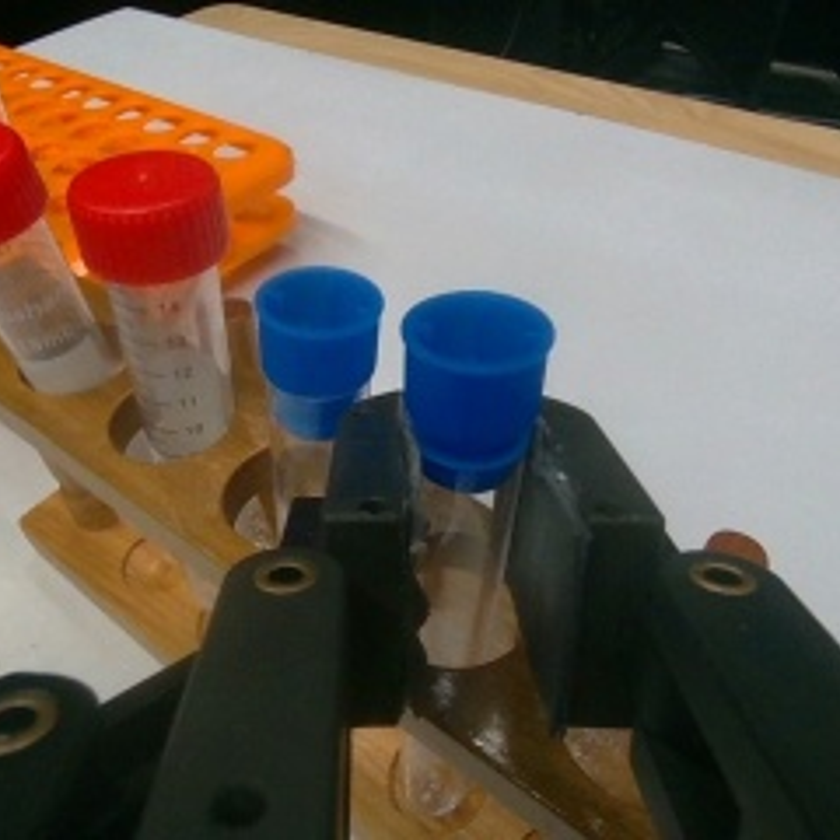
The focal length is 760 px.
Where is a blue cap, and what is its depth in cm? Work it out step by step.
Location: (481, 337)
Edges: (477, 292), (477, 491)
Size in the image = 491 − 292 = 199 px
True size ≈ 1.9 cm
Depth = focal length × true size / size in the image = 760 × 1.9 / 199 = 7.3 cm
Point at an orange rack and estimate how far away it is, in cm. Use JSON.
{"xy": [82, 120], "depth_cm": 32.7}
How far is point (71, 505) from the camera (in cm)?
20.2
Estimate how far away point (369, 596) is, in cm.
7.4
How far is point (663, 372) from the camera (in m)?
0.262
